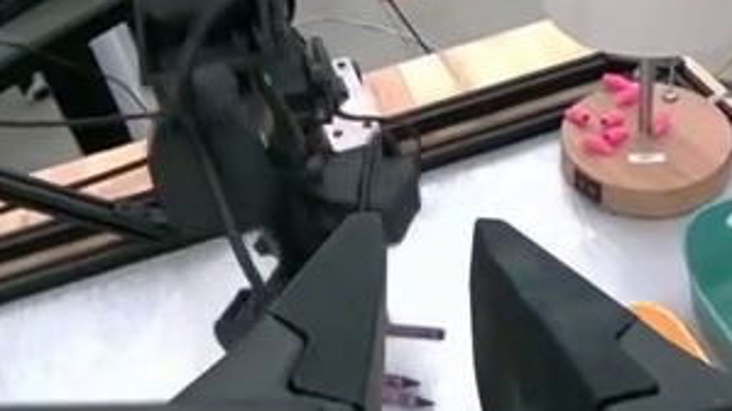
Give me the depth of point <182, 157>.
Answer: around 42.1 cm
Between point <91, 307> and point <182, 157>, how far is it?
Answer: around 32.4 cm
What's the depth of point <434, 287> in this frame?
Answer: around 64.9 cm
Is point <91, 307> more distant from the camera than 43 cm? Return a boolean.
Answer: true
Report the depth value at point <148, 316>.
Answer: around 67.3 cm
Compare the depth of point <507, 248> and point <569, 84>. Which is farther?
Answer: point <569, 84>
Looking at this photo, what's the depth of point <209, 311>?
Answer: around 66.6 cm
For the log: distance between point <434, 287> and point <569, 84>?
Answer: around 27.1 cm
